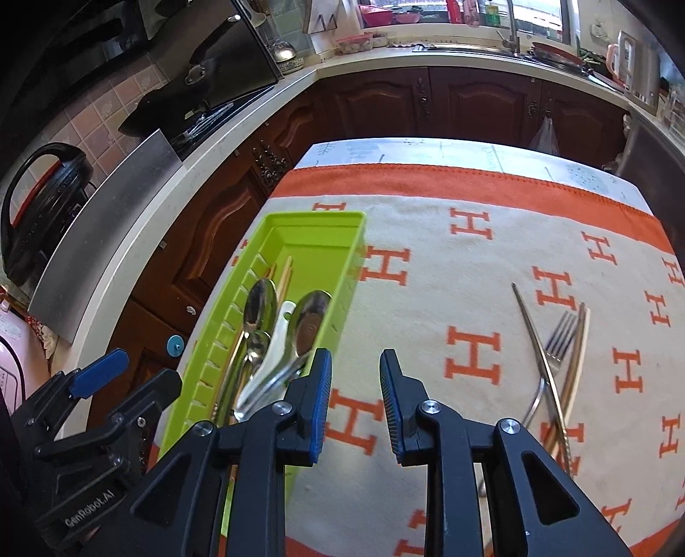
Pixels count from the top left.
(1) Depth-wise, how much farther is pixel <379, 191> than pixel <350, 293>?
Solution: 0.086m
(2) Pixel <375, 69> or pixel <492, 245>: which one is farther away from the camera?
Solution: Pixel <375, 69>
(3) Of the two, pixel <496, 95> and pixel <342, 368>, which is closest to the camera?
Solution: Pixel <342, 368>
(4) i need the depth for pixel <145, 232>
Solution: 0.268m
